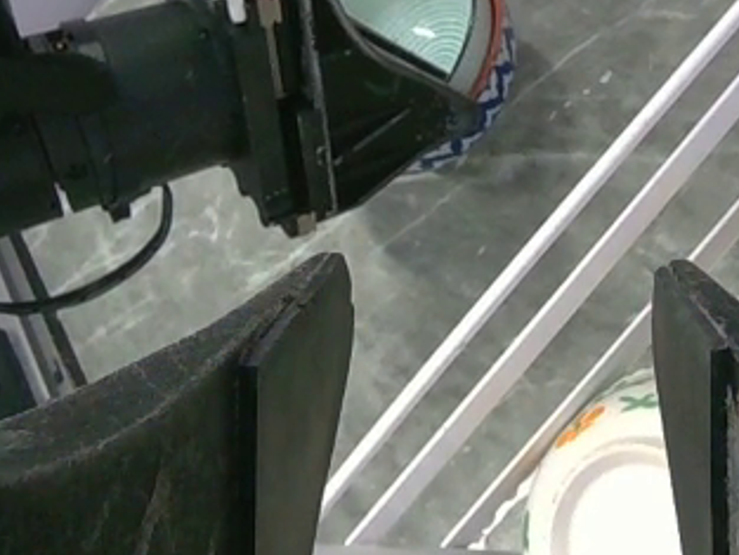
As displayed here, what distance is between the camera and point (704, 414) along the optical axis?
101 millimetres

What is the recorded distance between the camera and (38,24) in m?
0.73

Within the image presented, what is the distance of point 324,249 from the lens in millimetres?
493

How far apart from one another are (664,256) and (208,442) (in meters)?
0.30

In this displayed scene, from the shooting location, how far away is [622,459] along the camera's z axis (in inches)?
10.25

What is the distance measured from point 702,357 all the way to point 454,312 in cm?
32.9

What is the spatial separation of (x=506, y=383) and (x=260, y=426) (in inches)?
7.11

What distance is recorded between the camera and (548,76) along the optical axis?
428 mm

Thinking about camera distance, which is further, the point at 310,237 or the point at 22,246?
the point at 22,246

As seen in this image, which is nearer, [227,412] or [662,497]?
[227,412]

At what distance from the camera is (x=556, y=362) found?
0.39 meters

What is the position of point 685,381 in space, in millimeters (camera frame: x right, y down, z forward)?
(39, 13, 113)

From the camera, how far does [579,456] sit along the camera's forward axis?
10.68 inches

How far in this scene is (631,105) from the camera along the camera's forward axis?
1.297 feet

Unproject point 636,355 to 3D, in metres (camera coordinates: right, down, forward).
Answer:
(0.106, 0.032, 0.364)

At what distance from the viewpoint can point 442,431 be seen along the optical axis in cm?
28.5

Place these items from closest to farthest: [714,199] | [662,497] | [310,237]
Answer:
[662,497] < [714,199] < [310,237]

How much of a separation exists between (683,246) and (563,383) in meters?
0.08

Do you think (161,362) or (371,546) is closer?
(161,362)

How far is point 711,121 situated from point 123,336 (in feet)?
1.34

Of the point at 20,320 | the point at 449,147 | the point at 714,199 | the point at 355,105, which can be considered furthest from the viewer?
the point at 20,320

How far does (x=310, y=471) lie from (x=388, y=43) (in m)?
0.26

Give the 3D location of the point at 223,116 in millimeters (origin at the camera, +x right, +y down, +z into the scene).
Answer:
(-46, -51, 304)
